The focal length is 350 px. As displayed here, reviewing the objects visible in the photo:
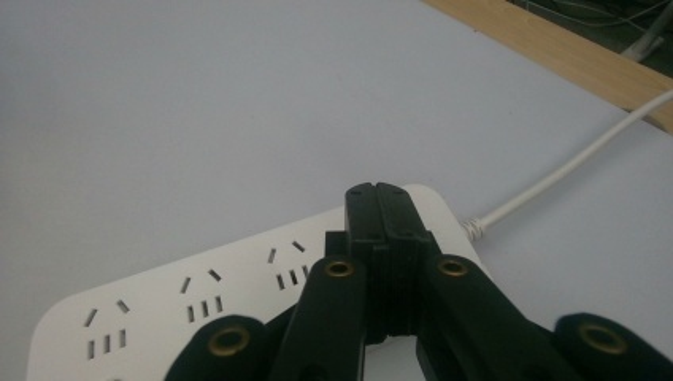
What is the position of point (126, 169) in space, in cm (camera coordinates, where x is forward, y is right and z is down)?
(23.8, -14.5, -1.5)

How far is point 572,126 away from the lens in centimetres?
25.4

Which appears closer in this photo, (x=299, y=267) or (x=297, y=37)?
(x=299, y=267)

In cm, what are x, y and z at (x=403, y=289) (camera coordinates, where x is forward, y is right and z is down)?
(8.1, 1.6, 2.3)

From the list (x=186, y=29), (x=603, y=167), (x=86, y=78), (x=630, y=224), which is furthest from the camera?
(x=186, y=29)

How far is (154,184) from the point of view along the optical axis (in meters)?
0.231

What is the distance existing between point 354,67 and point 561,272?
0.213 metres

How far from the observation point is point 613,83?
11.34 inches

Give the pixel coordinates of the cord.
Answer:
[570, 162]

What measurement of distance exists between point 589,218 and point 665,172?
7.3cm

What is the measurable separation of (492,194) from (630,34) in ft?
6.484

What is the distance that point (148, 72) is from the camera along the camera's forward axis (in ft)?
0.961

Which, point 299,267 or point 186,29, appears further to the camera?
point 186,29

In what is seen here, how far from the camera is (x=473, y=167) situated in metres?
0.236

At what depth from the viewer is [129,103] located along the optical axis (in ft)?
0.892

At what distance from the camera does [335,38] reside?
12.44 inches

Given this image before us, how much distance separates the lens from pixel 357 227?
86 millimetres

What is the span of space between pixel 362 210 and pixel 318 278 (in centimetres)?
2.9
